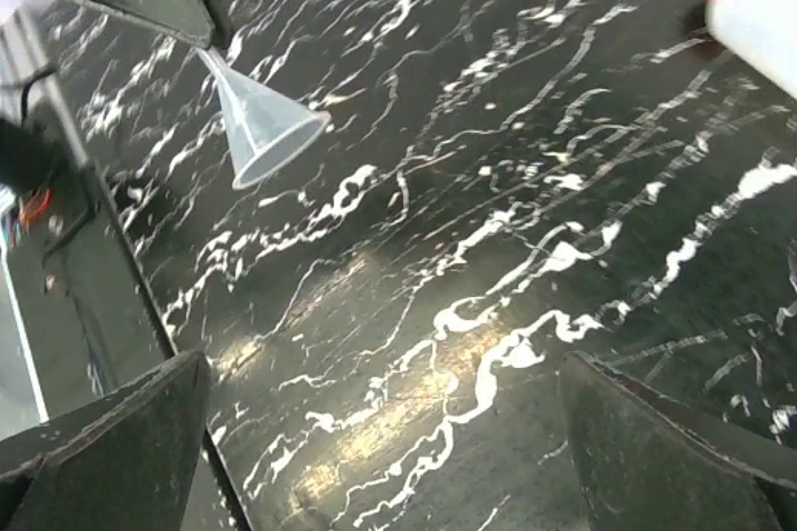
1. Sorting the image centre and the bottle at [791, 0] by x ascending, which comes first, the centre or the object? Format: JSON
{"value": "the centre"}
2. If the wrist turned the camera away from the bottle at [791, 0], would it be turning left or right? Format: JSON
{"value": "left"}
